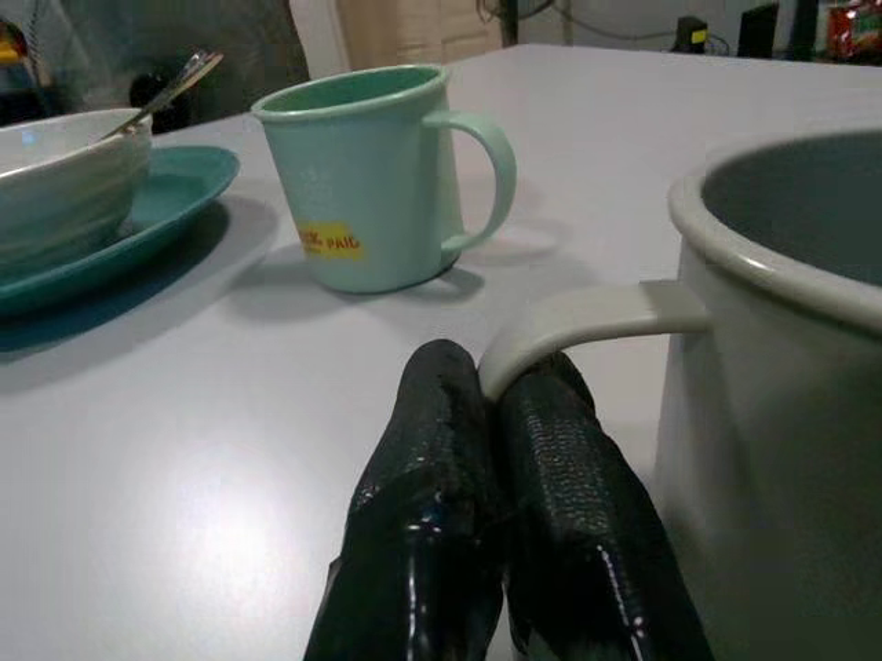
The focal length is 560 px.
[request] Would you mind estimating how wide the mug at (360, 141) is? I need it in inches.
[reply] 3 inches
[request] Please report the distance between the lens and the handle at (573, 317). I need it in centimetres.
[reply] 8 centimetres
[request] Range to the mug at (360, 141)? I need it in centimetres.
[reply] 20 centimetres
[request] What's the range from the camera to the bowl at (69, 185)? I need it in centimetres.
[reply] 25 centimetres
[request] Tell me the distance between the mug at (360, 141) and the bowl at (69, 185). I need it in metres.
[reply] 0.15 metres
